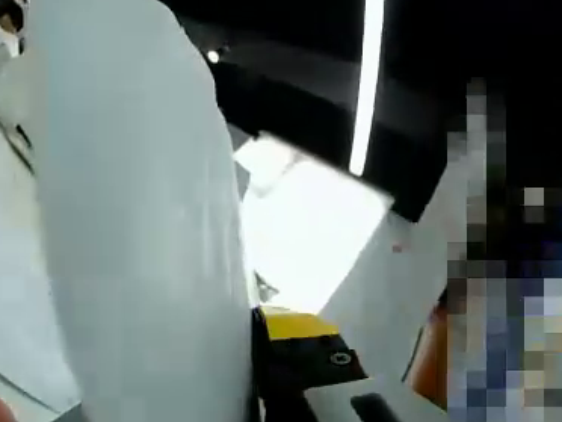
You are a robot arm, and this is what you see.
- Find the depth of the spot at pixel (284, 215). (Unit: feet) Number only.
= 10.5
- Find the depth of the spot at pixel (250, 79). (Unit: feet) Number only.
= 11.3
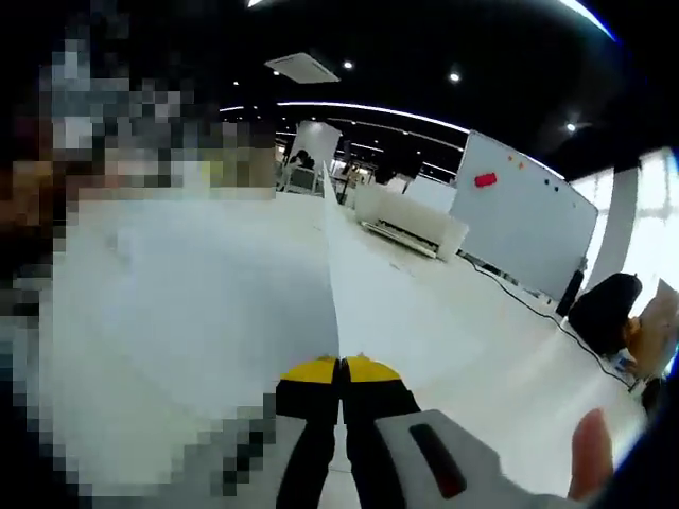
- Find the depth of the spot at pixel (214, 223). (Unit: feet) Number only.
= 1.3
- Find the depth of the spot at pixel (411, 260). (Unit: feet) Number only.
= 1.9
